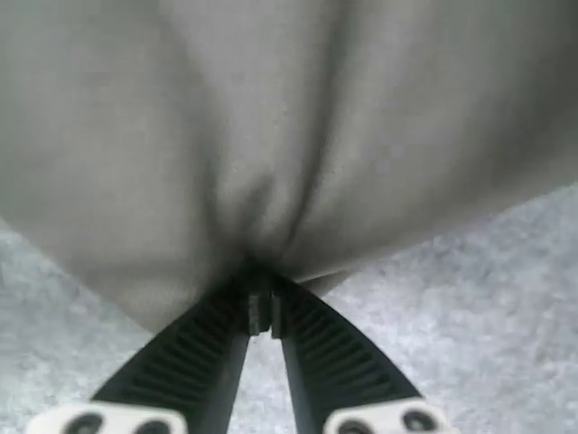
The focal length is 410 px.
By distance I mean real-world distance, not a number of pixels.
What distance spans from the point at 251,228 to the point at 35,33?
0.233 feet

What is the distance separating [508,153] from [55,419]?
4.57 inches

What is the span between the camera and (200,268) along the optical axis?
12.9 centimetres

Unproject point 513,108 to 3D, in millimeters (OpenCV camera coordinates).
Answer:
(53, -27, 101)

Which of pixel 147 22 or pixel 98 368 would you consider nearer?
pixel 147 22

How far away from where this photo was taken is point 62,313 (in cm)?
14.4

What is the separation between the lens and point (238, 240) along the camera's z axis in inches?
4.90

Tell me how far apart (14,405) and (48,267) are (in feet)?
0.291

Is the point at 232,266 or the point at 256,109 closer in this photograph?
the point at 256,109

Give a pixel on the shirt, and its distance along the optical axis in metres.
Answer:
[271, 127], 0.105 metres

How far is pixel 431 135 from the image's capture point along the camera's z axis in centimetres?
10.7

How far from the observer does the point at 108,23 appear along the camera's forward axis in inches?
3.65

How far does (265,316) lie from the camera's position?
0.121 metres

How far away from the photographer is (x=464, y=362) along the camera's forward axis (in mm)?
153

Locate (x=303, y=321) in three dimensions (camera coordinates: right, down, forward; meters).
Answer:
(0.001, 0.027, 0.107)

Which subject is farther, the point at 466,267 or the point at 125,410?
the point at 466,267

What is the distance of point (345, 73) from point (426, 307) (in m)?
0.083

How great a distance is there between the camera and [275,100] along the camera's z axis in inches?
4.00
